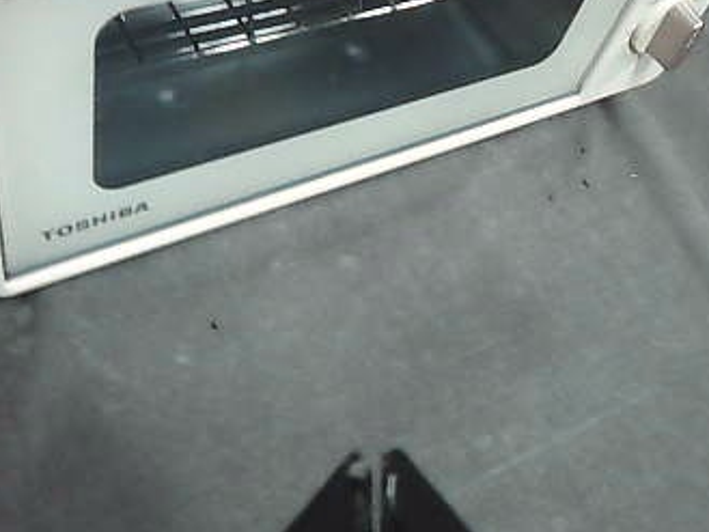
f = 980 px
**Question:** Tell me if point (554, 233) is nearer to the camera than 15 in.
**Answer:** No.

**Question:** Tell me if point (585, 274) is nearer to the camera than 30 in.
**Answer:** Yes.

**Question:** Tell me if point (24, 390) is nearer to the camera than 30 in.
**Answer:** Yes.

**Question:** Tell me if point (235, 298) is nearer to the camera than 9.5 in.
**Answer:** No.

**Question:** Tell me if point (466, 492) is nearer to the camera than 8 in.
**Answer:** No.

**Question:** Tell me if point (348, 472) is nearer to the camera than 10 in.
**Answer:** Yes.

